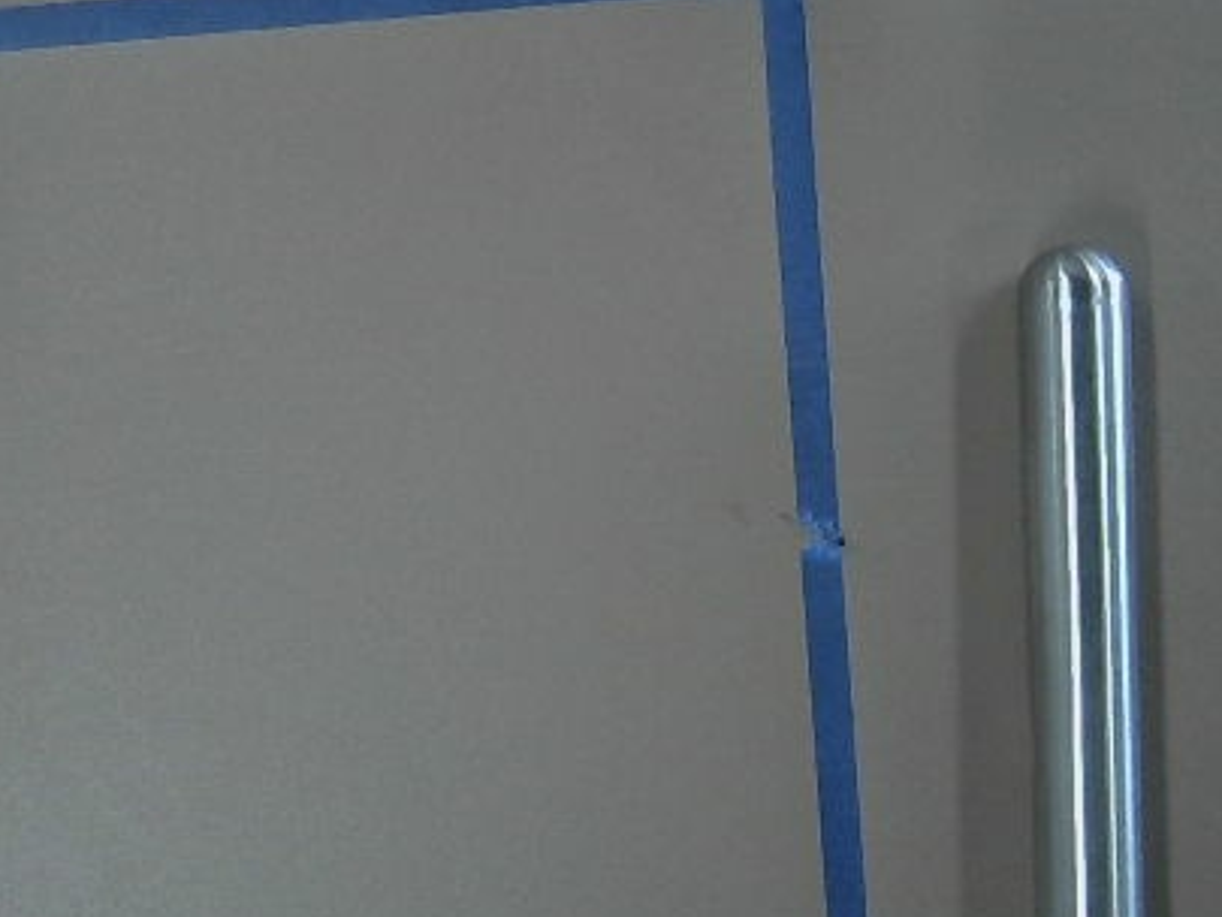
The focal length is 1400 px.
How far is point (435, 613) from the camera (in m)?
0.34
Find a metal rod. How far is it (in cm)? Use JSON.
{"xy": [1078, 505], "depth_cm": 32.4}
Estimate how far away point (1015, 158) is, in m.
0.33
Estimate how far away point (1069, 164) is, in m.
0.33
